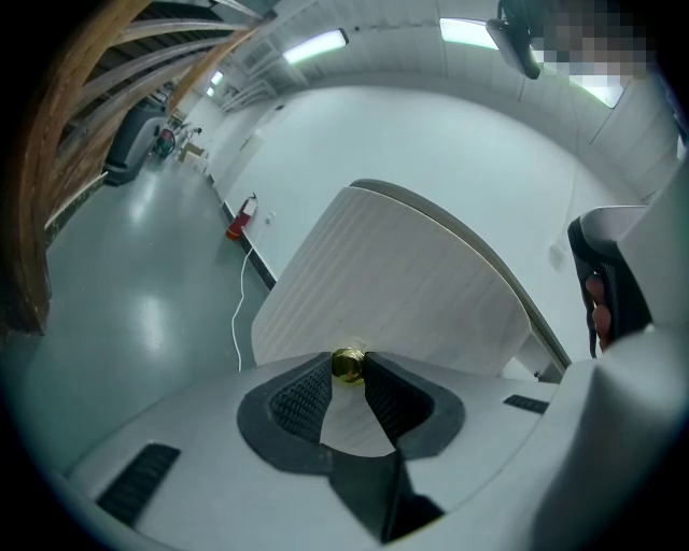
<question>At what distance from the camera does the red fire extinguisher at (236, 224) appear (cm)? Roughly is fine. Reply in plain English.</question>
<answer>127 cm from the camera.</answer>
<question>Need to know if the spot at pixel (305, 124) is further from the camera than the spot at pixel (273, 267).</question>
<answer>yes</answer>
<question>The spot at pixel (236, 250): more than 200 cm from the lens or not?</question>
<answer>no</answer>
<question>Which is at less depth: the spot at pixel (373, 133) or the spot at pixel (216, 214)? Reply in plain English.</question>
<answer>The nearer one is the spot at pixel (373, 133).</answer>
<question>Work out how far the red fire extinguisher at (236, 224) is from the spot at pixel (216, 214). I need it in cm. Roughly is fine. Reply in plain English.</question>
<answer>I'd say 55 cm.</answer>
